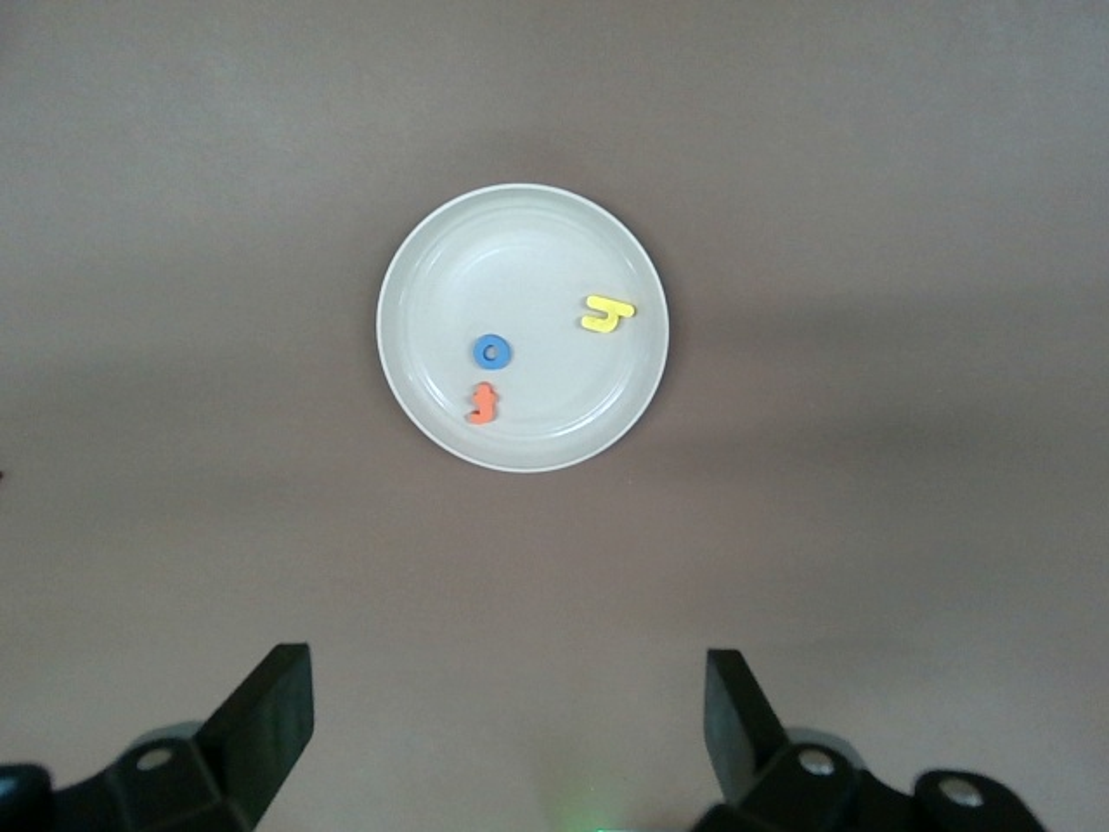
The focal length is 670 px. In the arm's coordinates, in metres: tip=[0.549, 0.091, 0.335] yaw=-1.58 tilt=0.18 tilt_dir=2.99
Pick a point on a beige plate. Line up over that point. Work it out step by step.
Beige plate: pixel (520, 245)
Going straight down, the gripper lands at: (550, 367)
Gap right in the picture ≈ -0.019 m
Gap up in the picture ≈ 0.086 m
Picture right, in the arm's axes = (cos(yaw), sin(yaw)) = (cos(-1.58), sin(-1.58)) = (-0.009, -1.000)
Picture up, in the arm's axes = (-sin(yaw), cos(yaw)) = (1.000, -0.009)
Move = gap right * picture right + gap up * picture up = -0.019 * (-0.009, -1.000) + 0.086 * (1.000, -0.009) = (0.086, 0.018) m
Goal = tip + move = (0.549, 0.091) + (0.086, 0.018) = (0.635, 0.109) m
Distance to move = sqrt(0.086^2 + 0.018^2) = 0.088 m
Lined up already (within 0.02 m)? 0.088 >= 0.02, so no
